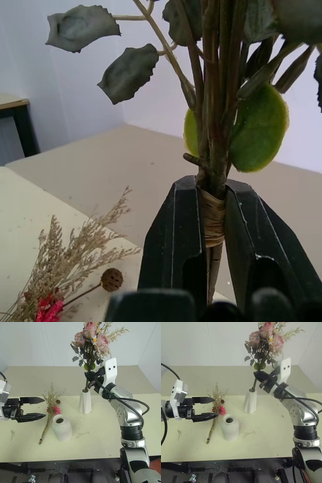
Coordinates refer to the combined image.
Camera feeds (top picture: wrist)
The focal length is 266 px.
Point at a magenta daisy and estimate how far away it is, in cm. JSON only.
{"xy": [44, 310], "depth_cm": 26.3}
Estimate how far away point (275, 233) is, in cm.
6.8
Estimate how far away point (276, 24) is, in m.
0.07
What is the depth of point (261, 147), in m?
0.09
